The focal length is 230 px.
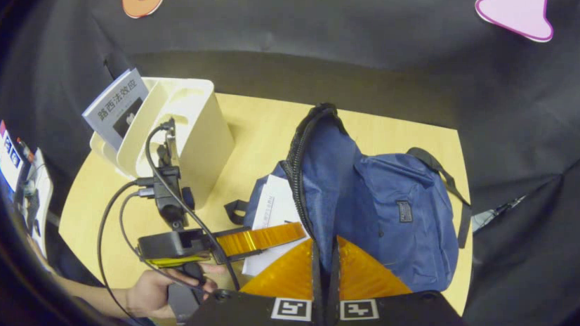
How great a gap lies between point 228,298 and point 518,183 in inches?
33.93

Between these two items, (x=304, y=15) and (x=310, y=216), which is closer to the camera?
(x=310, y=216)

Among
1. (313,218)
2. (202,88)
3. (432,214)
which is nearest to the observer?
(313,218)

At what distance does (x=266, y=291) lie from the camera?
0.276ft

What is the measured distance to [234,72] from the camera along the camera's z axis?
0.593 m

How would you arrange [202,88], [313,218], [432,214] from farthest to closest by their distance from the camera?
[202,88]
[432,214]
[313,218]

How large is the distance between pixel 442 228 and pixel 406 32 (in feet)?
1.379

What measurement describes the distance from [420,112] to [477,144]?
0.203m

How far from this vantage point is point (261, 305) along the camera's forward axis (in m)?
0.069

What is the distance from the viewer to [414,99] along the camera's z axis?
476 millimetres

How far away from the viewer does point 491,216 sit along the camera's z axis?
3.034 ft

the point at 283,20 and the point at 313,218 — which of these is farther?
the point at 283,20

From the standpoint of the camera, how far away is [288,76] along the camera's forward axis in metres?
0.544

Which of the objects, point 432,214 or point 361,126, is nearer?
point 432,214

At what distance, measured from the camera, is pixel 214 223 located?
46.9 cm

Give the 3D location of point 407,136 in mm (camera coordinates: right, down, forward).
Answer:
(300, -77, 534)

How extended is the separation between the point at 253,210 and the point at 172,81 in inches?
14.54

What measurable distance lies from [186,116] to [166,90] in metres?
0.170

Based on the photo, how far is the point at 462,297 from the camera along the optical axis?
300 millimetres

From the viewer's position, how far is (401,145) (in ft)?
1.713

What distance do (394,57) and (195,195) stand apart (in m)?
0.519

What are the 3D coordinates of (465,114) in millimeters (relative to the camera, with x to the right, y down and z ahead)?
(438, -139, 447)

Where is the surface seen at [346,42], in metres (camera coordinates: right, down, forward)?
(0.107, -0.278, 0.400)
